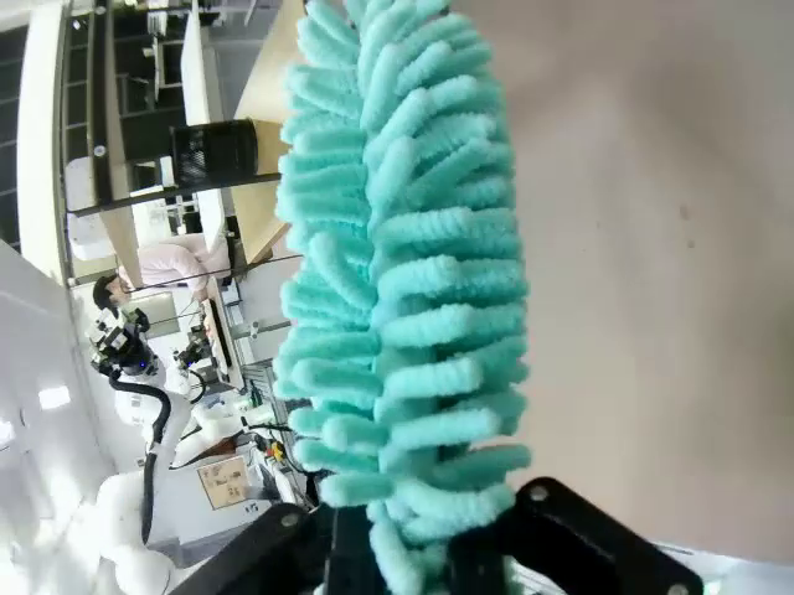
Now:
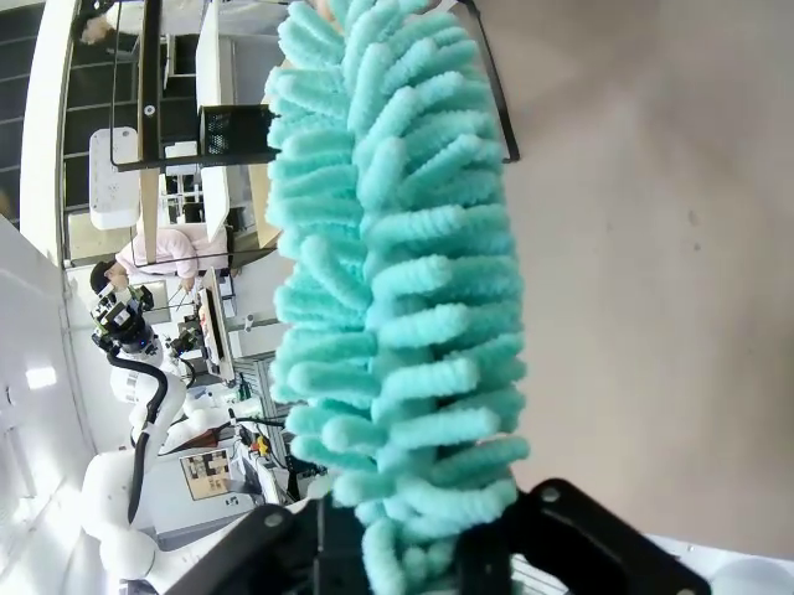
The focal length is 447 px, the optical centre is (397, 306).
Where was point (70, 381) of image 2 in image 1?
[83, 398]
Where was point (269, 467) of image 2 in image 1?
[285, 472]
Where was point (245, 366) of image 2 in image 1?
[253, 373]
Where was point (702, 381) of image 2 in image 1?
[702, 386]
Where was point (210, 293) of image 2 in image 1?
[213, 303]
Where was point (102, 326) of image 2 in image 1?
[100, 352]
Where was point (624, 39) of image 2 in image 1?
[599, 22]
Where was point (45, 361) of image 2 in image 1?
[57, 380]
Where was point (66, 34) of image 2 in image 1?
[54, 52]
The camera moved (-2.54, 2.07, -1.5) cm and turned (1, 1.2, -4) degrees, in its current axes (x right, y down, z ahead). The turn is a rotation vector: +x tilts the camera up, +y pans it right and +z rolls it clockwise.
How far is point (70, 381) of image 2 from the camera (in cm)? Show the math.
In image 1: (83, 398)
Lens distortion: too large to triangulate
Depth by eye ≈ 428.0 cm
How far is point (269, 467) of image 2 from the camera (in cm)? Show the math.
In image 1: (285, 472)
Lens distortion: too large to triangulate
Depth by eye ≈ 242.3 cm
